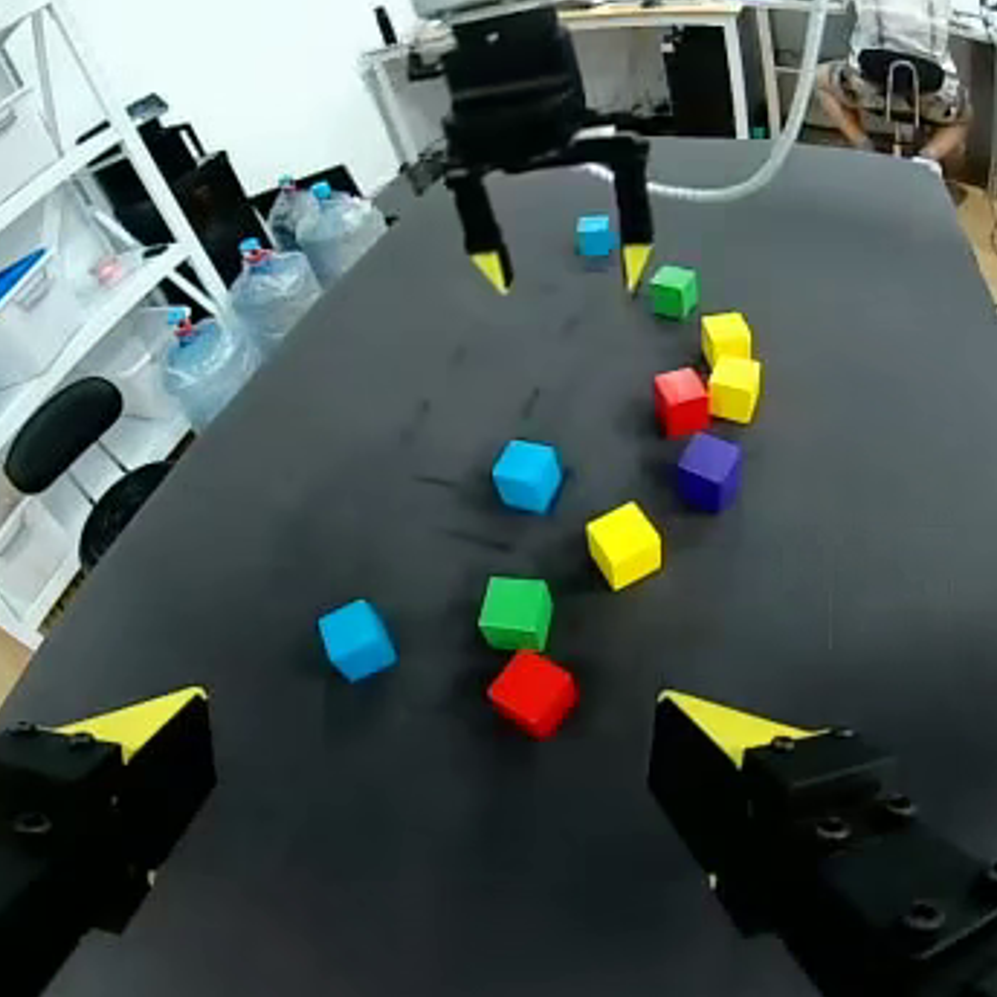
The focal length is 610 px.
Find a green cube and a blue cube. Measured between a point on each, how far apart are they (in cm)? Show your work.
Green cube: at (520, 607), depth ≈ 30.6 cm
Blue cube: at (357, 644), depth ≈ 31.9 cm
Offset across the image ≈ 8.8 cm
Depth offset = 31.9 − 30.6 = 1.3 cm
Total distance = √(offset across the image² + depth offset²) = √(8.8² + 1.3²) = 8.9 cm
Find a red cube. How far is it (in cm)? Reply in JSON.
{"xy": [531, 688], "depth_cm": 27.3}
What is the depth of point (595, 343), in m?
0.47
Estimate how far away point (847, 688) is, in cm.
24.0
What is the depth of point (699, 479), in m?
0.32
